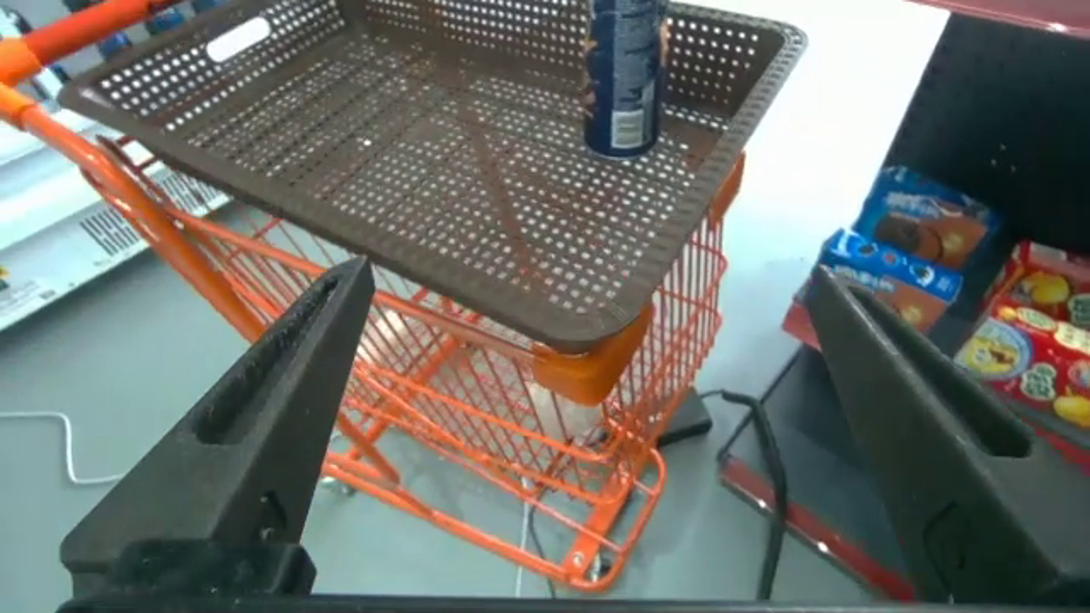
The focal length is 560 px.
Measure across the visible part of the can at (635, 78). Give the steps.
Real size ≈ 5.9 cm
Edge pixels: (585, 77), (663, 79)
Apparent size = sqrt((663 - 585)^2 + (79 - 77)^2) = 78 px
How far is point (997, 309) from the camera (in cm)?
58.4
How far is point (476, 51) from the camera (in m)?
0.593
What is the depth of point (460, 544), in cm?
111.1
